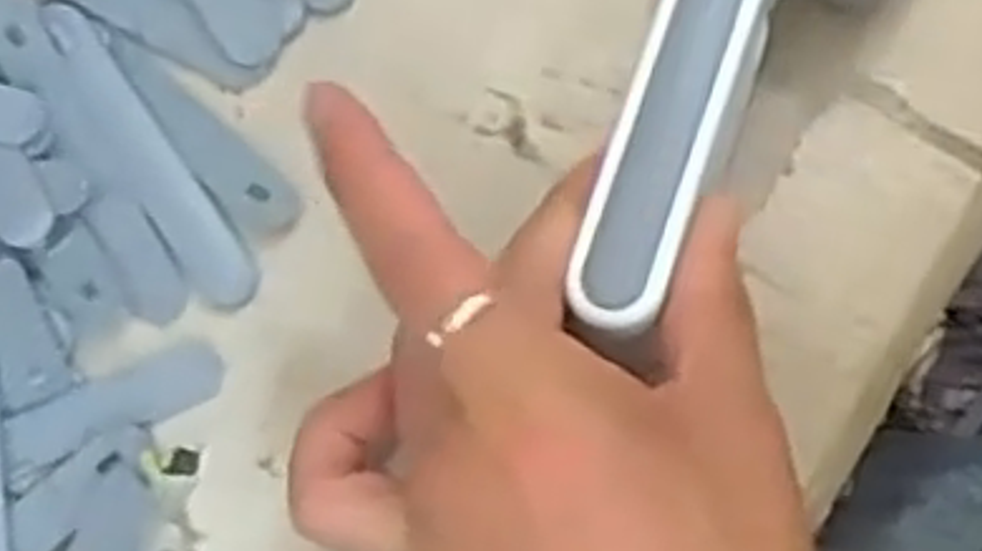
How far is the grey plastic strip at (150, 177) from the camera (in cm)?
37.8
